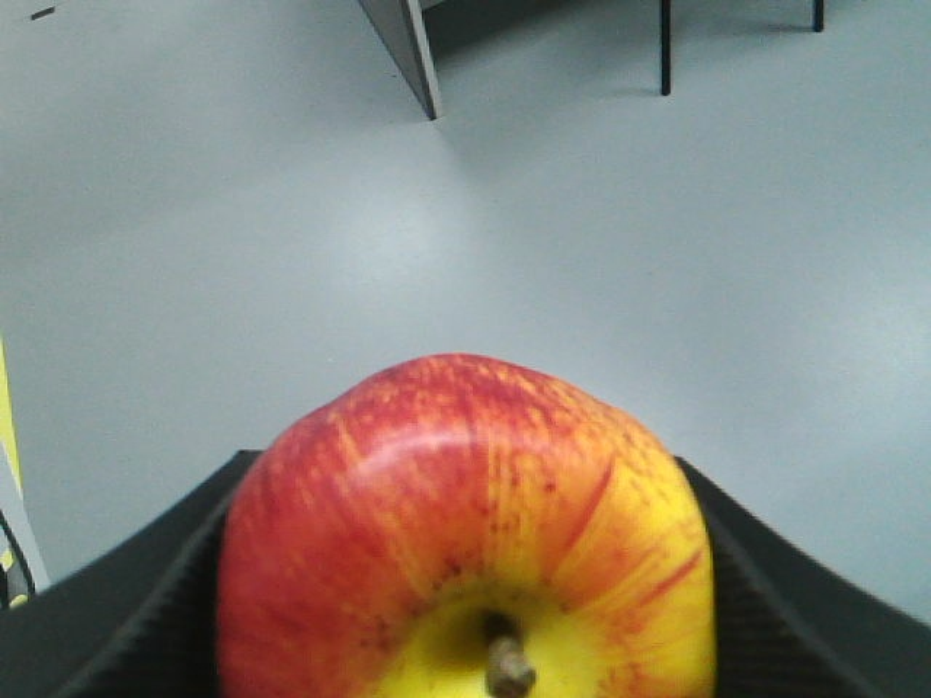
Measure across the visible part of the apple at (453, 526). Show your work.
Actual span ≈ 6.5 cm
Edge pixels: (227, 526), (704, 526)
Apparent span = 704 - 227 = 477 px
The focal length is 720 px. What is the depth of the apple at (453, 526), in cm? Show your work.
Depth = focal length · actual span / apparent span = 720 · 6.5 / 477 = 9.8 cm
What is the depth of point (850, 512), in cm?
108.7
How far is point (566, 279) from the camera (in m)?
1.348
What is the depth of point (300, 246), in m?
1.476
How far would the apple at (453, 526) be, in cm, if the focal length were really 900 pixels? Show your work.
Depth = focal length · actual span / apparent span = 900 · 6.5 / 477 = 12.3 cm
